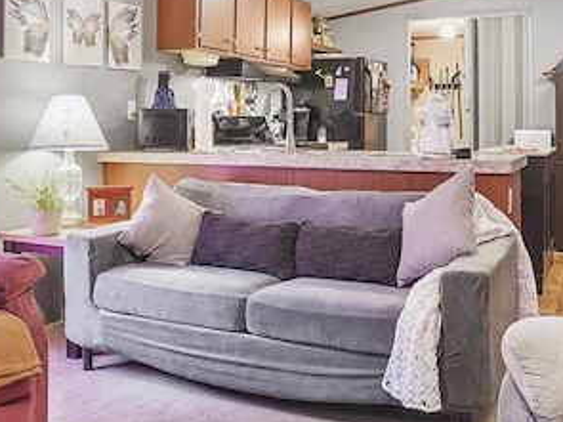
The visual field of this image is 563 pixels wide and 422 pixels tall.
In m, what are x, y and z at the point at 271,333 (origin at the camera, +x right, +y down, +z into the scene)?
(-0.03, 0.47, 2.78)

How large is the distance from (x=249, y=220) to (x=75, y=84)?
1.55 m

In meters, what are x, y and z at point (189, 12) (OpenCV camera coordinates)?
(-0.62, -1.34, 4.52)

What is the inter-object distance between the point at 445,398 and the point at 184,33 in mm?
3031

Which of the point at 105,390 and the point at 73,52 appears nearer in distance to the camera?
the point at 105,390

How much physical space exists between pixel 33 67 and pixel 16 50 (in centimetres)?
16

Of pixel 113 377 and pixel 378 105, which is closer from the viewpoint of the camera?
pixel 113 377

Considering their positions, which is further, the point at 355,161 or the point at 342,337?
the point at 355,161

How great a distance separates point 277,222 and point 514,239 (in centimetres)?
110

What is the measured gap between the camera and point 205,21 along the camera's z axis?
15.1 ft

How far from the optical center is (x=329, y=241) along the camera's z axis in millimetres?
3080

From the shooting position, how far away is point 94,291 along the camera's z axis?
3.23 meters

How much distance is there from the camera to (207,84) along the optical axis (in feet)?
15.3

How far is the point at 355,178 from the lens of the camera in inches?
145

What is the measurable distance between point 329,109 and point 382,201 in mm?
3362

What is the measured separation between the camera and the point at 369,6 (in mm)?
7011

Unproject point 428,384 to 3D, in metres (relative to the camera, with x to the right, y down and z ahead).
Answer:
(0.52, 0.60, 2.46)

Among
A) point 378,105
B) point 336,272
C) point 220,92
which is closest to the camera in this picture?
point 336,272

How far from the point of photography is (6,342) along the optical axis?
2.18 meters

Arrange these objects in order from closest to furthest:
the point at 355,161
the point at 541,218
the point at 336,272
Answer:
the point at 336,272 → the point at 355,161 → the point at 541,218

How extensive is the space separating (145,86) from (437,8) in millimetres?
3578

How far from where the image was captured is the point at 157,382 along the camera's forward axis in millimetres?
3169

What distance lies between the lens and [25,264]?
238 centimetres
